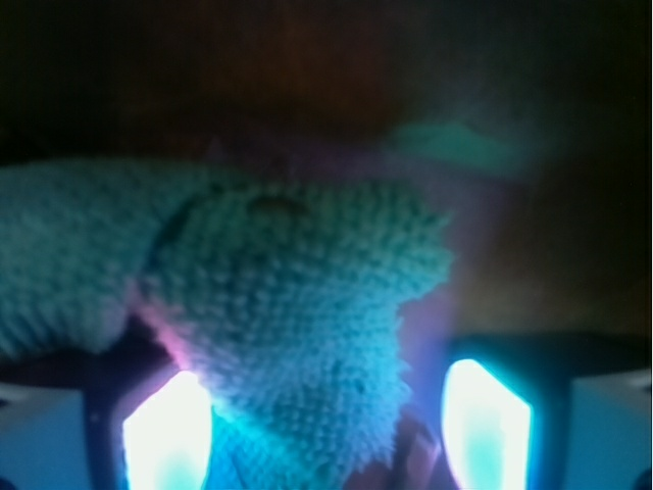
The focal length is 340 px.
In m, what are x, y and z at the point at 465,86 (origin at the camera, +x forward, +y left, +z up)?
(0.054, -0.026, 0.027)

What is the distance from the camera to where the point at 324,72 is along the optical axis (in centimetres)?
5.3

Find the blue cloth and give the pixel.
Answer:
(297,327)

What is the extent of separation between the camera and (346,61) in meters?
0.053

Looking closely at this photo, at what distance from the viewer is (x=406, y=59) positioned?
0.171 feet

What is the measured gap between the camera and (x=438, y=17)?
0.049 metres

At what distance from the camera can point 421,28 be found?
0.050 metres

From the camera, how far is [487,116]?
0.056 metres

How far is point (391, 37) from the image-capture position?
51mm

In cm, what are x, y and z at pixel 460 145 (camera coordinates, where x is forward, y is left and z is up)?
(5.9, -2.7, 1.9)

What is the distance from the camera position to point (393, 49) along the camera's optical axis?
0.052 meters
